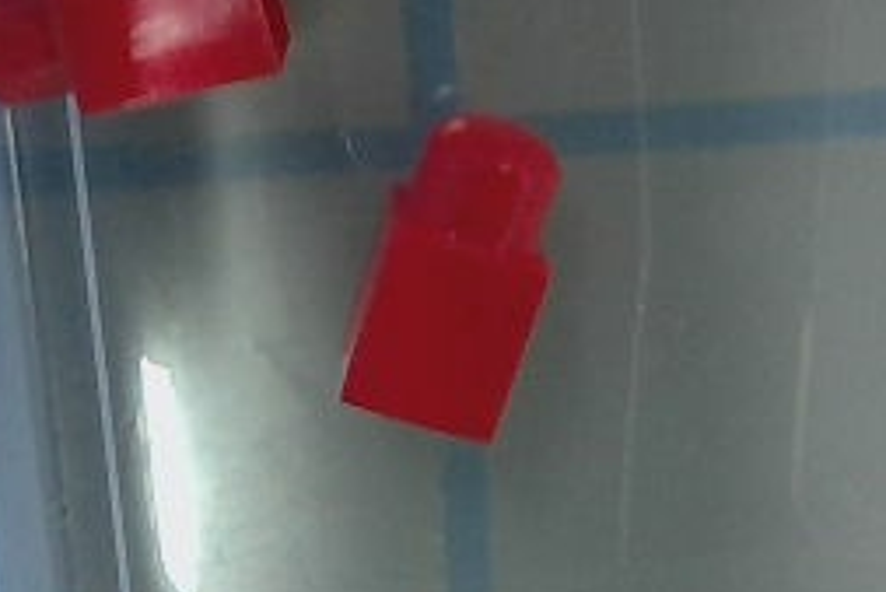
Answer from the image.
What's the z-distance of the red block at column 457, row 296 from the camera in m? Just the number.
0.300
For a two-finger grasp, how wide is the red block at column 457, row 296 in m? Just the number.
0.032
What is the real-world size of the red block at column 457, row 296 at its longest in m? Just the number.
0.059
